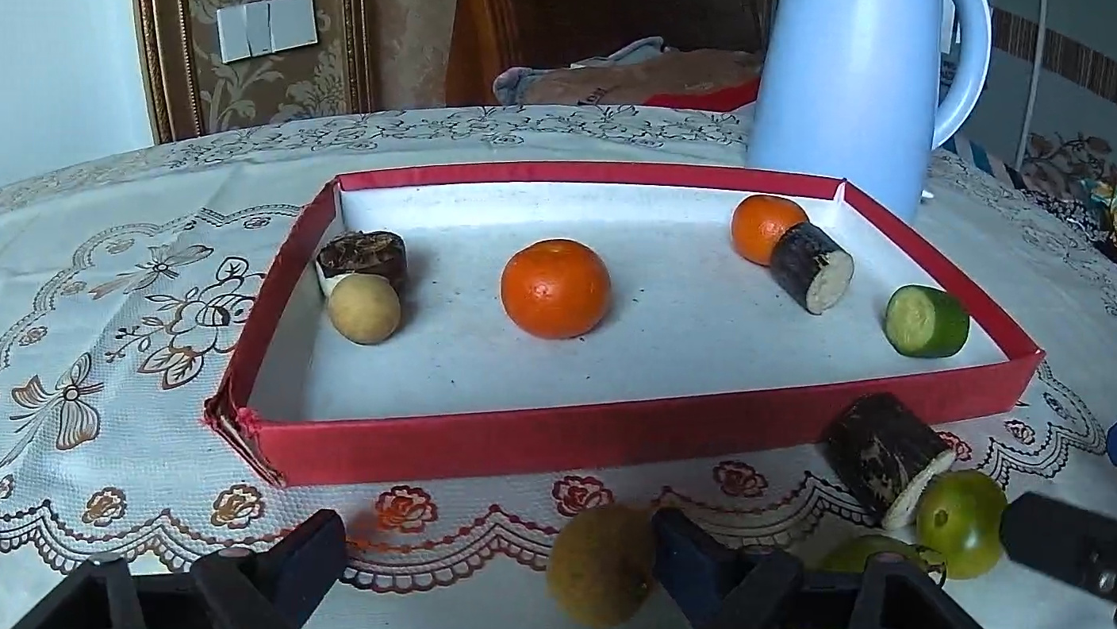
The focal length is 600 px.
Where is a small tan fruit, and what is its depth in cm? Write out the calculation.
Pixel: (365, 310)
Opposite edges: (327, 308), (400, 308)
Apparent size = 400 - 327 = 73 px
Real size ~ 2.9 cm
Distance = focal length * real size / apparent size = 600 * 2.9 / 73 = 23.8 cm
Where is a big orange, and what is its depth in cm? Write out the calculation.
Pixel: (554, 287)
Opposite edges: (500, 289), (610, 289)
Apparent size = 610 - 500 = 110 px
Real size ~ 4.3 cm
Distance = focal length * real size / apparent size = 600 * 4.3 / 110 = 23.5 cm
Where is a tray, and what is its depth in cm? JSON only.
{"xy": [704, 360], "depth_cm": 22.8}
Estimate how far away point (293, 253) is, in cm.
24.2
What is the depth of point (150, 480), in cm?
17.7
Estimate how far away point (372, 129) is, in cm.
50.6
